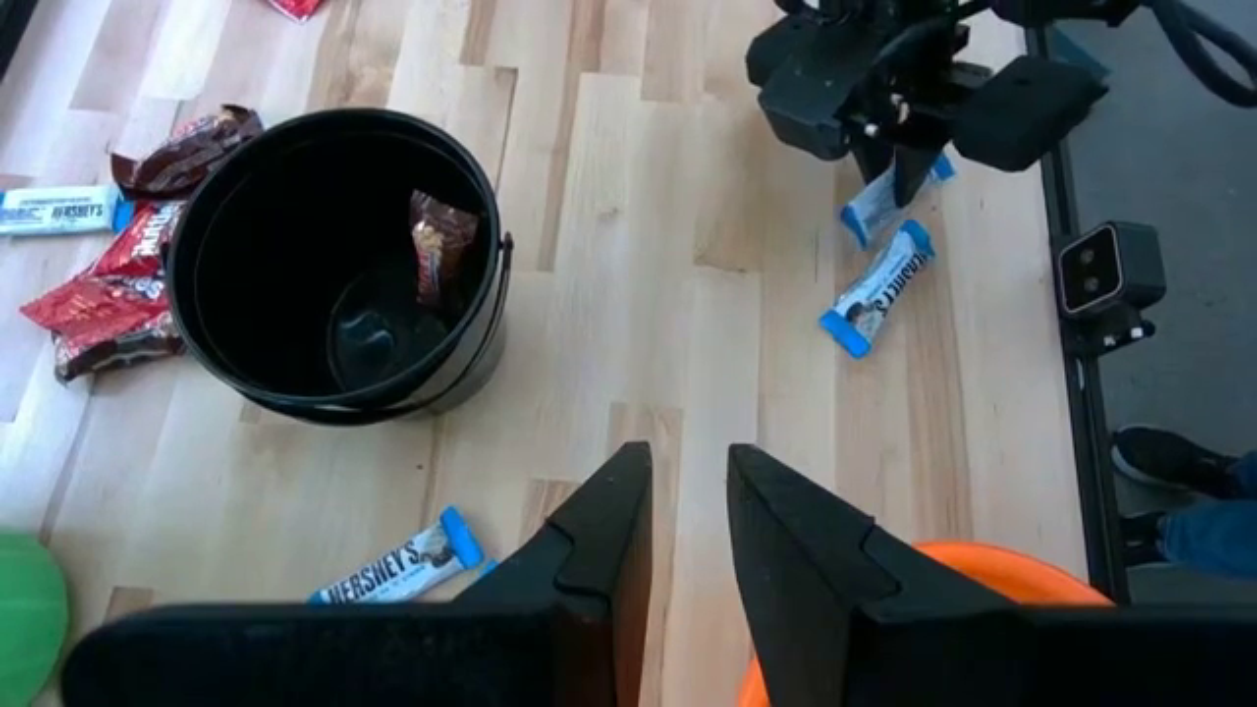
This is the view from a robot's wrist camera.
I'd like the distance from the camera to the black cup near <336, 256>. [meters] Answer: 0.380
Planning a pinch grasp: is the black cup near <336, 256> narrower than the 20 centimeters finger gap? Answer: yes
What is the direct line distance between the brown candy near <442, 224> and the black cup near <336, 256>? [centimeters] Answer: 9.0
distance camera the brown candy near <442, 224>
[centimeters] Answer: 33.4
